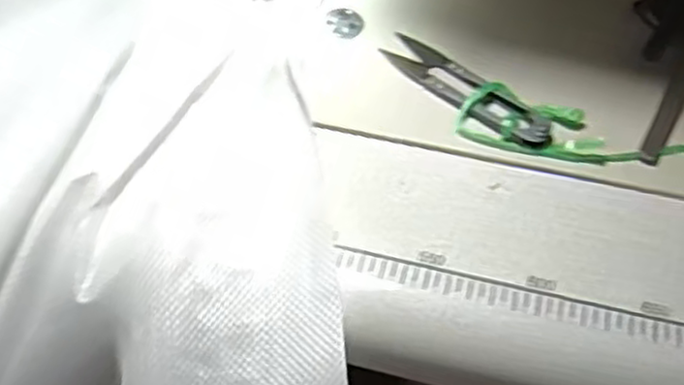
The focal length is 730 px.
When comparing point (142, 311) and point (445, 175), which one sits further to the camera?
point (445, 175)

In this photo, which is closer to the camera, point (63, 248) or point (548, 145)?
point (63, 248)

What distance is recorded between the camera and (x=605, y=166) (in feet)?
1.213

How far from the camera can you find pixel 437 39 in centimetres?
41.1

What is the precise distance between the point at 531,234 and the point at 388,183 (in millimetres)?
70

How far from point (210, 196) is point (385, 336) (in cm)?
10.5

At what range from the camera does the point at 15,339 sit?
32.7 centimetres

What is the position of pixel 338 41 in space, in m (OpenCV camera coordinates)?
(-0.003, -0.080, 0.408)

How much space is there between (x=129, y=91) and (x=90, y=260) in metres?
0.085

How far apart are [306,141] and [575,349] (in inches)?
6.22

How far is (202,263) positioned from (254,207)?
0.118ft

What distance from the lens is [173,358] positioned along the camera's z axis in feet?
1.035

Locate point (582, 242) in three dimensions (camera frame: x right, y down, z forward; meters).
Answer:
(0.111, 0.024, 0.343)

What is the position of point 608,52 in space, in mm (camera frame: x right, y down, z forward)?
(139, -71, 402)

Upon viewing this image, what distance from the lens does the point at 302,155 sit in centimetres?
35.8

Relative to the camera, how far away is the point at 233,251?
33.3cm

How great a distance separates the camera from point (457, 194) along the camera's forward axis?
14.01 inches

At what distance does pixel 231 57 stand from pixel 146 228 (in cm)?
10.4

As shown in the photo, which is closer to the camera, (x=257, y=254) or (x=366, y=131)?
(x=257, y=254)

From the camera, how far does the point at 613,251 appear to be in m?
0.342

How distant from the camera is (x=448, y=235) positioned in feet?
1.125
